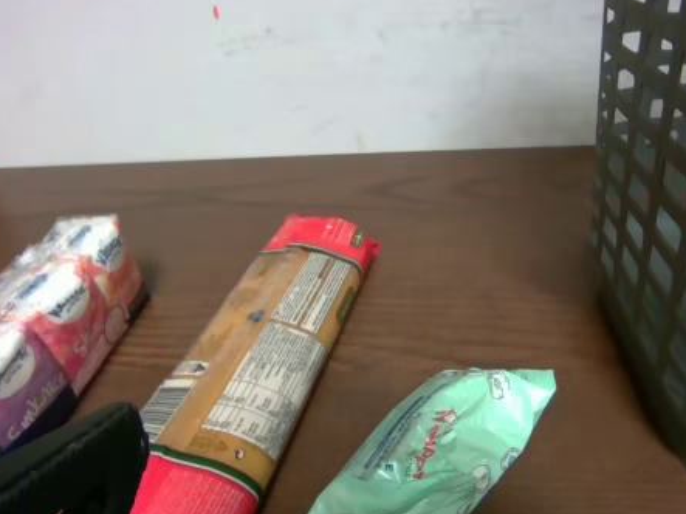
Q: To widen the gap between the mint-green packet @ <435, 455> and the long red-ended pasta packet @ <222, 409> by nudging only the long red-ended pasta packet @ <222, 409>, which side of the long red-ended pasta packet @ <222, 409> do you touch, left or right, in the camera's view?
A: Right.
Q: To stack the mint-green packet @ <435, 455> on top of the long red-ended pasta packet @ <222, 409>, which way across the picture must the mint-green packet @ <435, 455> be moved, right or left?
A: Left.
